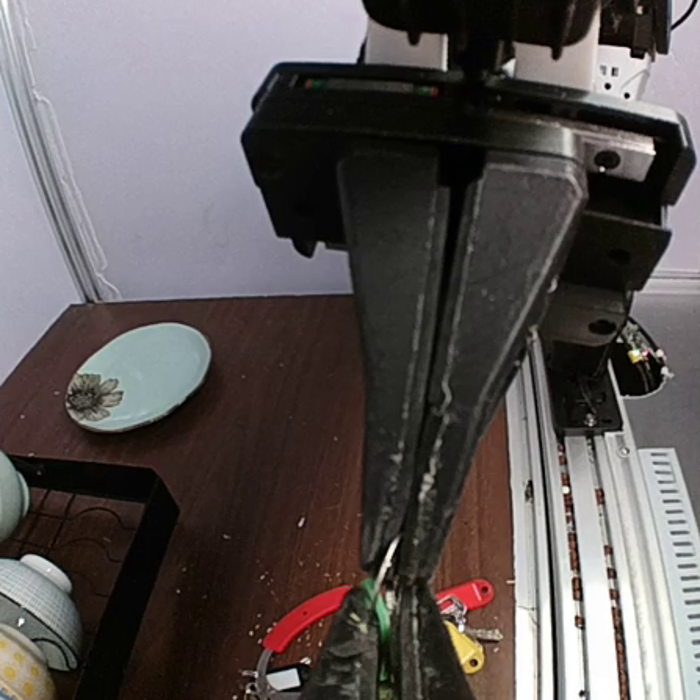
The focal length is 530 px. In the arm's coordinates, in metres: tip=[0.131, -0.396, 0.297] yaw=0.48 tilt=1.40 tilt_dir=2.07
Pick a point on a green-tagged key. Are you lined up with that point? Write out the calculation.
Green-tagged key: at (382, 628)
Going straight down, the gripper lands at: (389, 609)
Offset right in the image ≈ 0.001 m
Offset up in the image ≈ -0.011 m
Image right, in the arm's axes = (cos(yaw), sin(yaw)) = (cos(0.48), sin(0.48)) = (0.887, 0.462)
Image up, in the arm's axes = (-sin(yaw), cos(yaw)) = (-0.462, 0.887)
Move = offset right × image right + offset up × image up = 0.001 × (0.887, 0.462) + (-0.011) × (-0.462, 0.887) = (0.006, -0.009) m
Goal = tip + move = (0.131, -0.396) + (0.006, -0.009) = (0.137, -0.405) m
Distance to move = √(0.006² + (-0.009)²) = 0.011 m
Lined up (within 0.02 m)? 0.011 < 0.02, so yes
